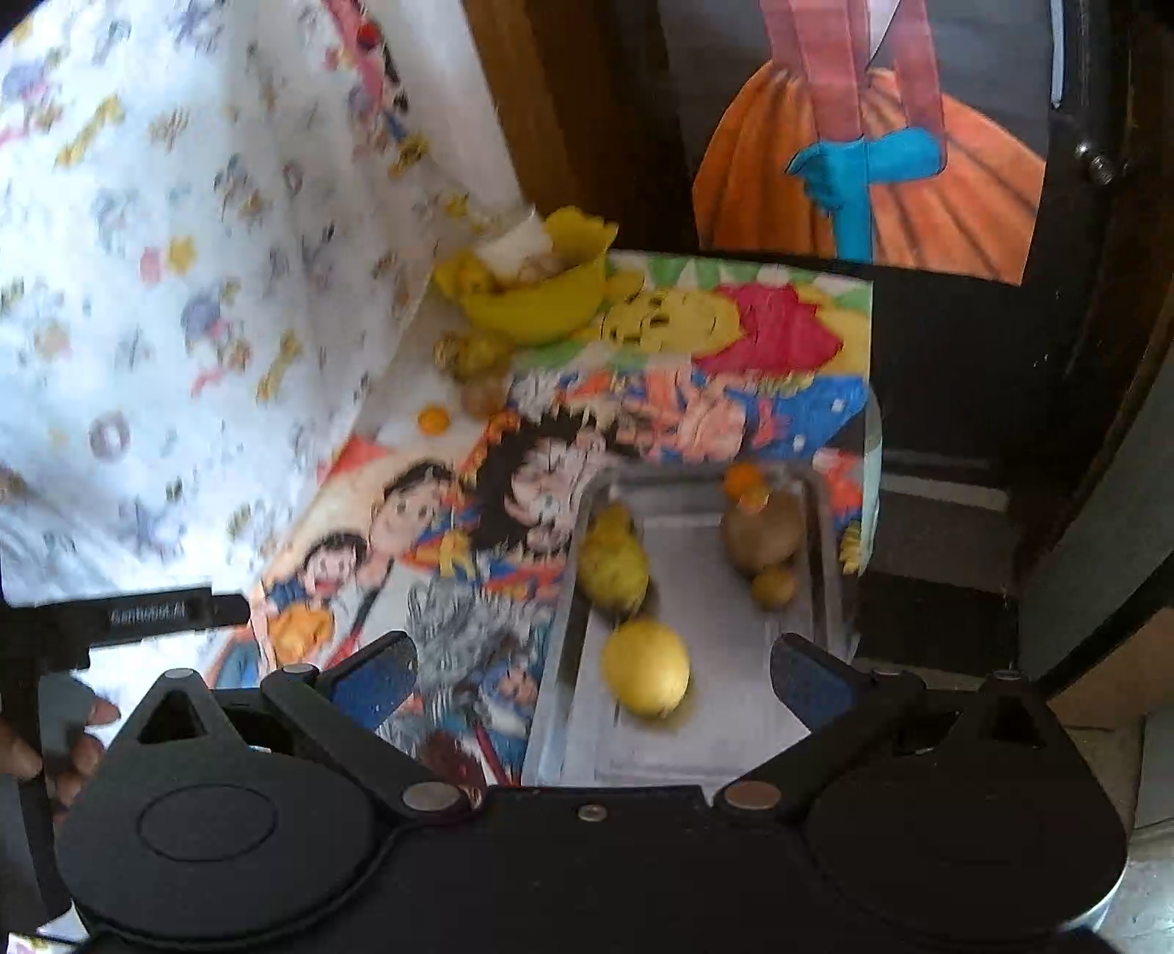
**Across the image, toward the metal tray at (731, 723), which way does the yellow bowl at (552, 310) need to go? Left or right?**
Right

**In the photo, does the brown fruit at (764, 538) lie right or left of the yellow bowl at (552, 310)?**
Right

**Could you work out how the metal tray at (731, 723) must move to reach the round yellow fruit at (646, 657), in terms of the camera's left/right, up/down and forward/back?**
Left 6 cm / up 5 cm / back 1 cm

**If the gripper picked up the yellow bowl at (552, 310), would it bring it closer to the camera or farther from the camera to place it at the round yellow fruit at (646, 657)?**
Closer

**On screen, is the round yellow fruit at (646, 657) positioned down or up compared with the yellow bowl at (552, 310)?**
Down

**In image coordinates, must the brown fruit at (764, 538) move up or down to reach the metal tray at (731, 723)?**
Down

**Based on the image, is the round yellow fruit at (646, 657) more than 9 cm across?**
Nope

